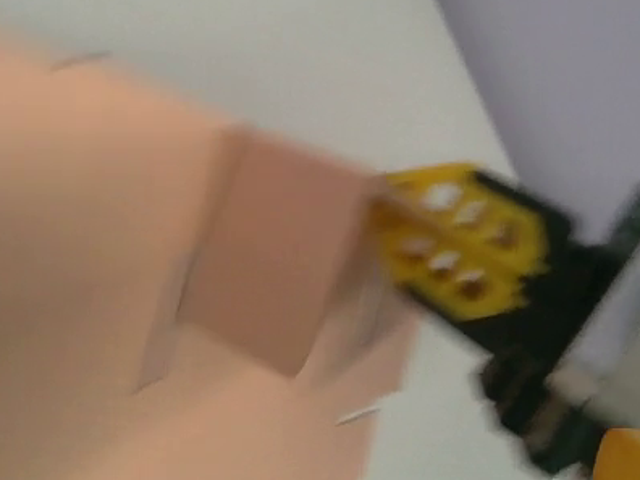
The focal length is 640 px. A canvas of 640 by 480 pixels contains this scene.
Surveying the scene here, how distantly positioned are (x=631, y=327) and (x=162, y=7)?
1.188 feet

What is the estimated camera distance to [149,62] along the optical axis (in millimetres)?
401

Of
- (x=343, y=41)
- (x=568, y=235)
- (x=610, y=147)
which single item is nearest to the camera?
(x=568, y=235)

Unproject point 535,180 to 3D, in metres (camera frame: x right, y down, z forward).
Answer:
(0.264, -0.074, 0.813)

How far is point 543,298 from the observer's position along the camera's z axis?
208 millimetres

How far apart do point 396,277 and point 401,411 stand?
0.26m

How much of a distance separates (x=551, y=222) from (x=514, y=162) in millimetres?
652

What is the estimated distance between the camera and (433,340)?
1.738 ft

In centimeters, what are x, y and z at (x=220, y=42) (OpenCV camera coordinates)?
(-7.4, -14.7, 46.4)

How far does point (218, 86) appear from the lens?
445 mm

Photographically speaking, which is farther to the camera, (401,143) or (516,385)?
(401,143)

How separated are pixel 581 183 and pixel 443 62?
0.22 m

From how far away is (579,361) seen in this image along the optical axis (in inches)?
8.13

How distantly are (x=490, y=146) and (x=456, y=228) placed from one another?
590mm

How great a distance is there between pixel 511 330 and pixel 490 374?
33mm

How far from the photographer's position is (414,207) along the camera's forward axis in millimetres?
218

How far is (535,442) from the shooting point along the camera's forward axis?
218 millimetres

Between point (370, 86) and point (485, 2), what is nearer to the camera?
point (370, 86)

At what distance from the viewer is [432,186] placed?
220mm

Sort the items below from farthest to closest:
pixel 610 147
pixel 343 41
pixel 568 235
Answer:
pixel 610 147 → pixel 343 41 → pixel 568 235

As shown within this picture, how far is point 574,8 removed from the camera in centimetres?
77.2

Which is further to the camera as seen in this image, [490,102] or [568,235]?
[490,102]

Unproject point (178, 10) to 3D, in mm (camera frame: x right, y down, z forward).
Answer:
(-101, -164, 442)
